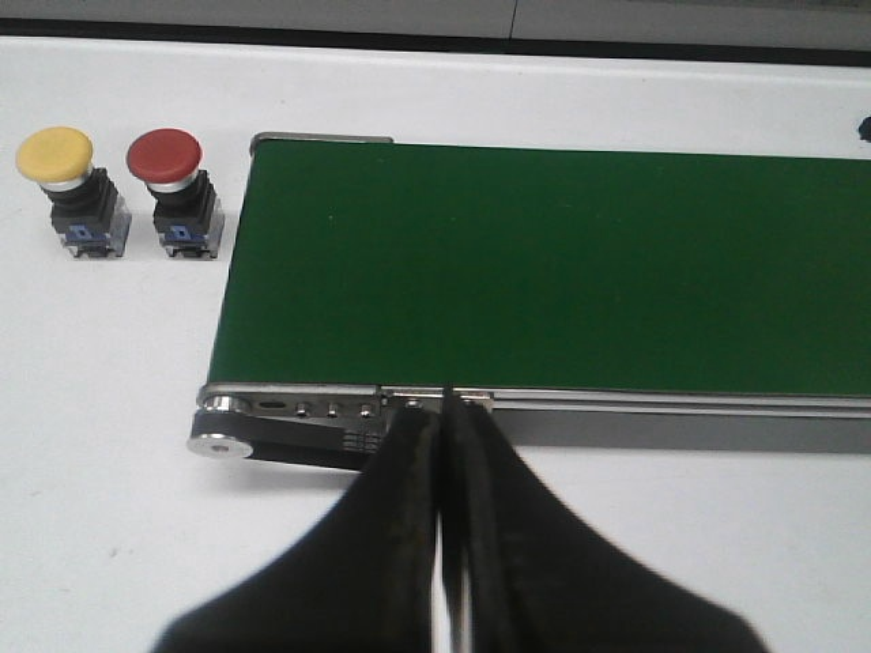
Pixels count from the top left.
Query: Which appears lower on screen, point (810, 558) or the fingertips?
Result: point (810, 558)
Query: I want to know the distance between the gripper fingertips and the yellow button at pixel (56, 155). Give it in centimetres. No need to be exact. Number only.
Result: 33
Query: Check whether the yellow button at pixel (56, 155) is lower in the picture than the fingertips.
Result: no
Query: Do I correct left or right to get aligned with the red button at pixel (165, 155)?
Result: left
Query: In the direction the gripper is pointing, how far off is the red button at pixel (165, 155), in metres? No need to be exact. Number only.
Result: 0.27
